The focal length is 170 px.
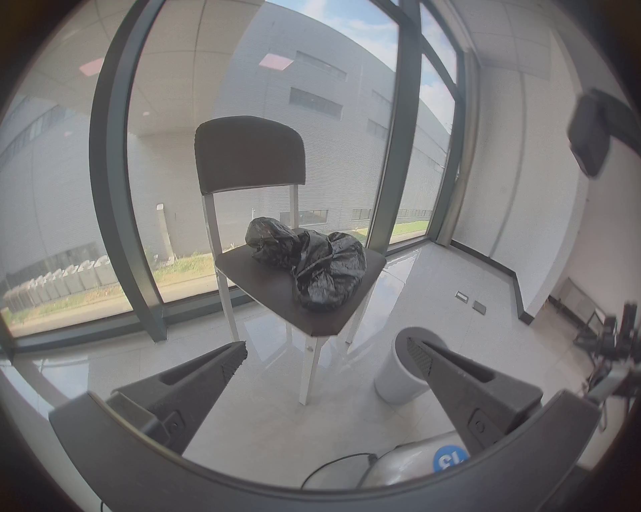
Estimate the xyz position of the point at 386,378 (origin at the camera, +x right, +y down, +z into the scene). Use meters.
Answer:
(0.217, 0.399, 0.470)

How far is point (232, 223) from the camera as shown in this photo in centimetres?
69.9

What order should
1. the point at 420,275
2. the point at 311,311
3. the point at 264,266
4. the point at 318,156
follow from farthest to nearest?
the point at 420,275
the point at 318,156
the point at 264,266
the point at 311,311

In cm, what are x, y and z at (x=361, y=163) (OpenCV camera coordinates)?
(25.9, -59.7, 100.6)

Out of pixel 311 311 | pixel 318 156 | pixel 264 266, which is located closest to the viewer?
pixel 311 311

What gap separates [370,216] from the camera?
1300mm

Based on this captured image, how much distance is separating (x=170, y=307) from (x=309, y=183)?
93.1cm

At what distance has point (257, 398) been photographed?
18.28 inches

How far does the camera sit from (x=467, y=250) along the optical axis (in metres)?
2.08

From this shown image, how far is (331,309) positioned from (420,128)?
5.772 feet

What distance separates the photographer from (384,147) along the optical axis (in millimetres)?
1057

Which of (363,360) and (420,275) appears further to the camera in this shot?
(420,275)

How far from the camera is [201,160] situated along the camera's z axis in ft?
1.03

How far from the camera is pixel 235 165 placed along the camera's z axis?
0.39 meters

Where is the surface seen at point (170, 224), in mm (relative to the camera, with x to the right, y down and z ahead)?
(-591, -127, 537)

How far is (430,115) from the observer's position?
47.04 inches

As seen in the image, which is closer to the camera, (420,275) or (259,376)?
(259,376)

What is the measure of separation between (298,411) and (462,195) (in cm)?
272.7

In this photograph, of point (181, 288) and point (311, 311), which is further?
point (181, 288)

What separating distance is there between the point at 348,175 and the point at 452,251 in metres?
1.99

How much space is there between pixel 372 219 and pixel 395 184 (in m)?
0.33

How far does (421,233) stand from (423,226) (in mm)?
103

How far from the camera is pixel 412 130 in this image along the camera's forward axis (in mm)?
904
